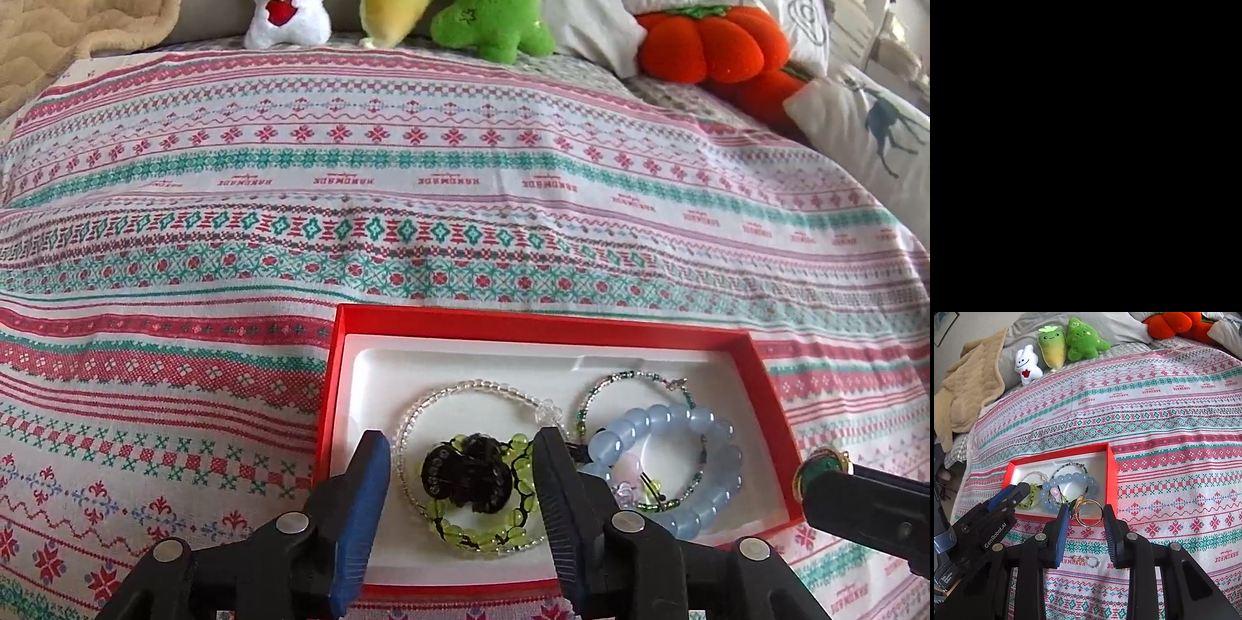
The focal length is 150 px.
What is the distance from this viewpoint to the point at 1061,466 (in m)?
0.212

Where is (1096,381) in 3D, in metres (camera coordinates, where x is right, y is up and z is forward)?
(0.021, 0.207, 0.314)

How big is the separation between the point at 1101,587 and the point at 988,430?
2.007 ft

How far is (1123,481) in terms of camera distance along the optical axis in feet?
0.680

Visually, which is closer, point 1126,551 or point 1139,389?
point 1126,551

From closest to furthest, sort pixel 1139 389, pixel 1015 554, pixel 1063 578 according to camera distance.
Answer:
pixel 1015 554, pixel 1063 578, pixel 1139 389

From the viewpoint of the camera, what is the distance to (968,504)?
1.045ft

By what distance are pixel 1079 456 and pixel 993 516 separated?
13.4cm

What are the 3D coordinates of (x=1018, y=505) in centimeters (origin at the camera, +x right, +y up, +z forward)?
(-11.0, -6.2, 20.5)

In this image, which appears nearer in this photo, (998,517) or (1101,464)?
(998,517)

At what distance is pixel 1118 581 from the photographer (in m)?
0.134

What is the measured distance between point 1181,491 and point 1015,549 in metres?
0.191

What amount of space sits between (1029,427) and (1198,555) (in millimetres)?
440

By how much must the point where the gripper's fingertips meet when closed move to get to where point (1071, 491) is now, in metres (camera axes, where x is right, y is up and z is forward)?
(-0.023, 0.008, 0.062)

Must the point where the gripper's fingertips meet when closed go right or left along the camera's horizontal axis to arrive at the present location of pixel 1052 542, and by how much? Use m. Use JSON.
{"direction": "left", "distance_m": 0.020}

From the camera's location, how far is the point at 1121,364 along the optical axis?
1.001ft

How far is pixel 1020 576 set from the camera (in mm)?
44

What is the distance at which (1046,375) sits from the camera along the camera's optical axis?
1.669 ft

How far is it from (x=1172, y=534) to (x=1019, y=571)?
16.4 cm

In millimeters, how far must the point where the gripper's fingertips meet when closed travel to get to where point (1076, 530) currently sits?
85

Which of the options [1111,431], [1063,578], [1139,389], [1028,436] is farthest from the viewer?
[1028,436]

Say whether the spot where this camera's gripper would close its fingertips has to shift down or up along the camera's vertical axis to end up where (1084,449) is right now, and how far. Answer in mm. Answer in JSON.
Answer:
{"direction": "up", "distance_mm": 64}

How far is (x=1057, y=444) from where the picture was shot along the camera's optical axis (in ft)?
0.908

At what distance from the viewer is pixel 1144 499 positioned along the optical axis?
7.13 inches

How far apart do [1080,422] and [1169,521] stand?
22.8 centimetres

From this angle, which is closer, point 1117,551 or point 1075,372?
point 1117,551

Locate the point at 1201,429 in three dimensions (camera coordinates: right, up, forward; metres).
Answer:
(0.187, 0.062, 0.181)
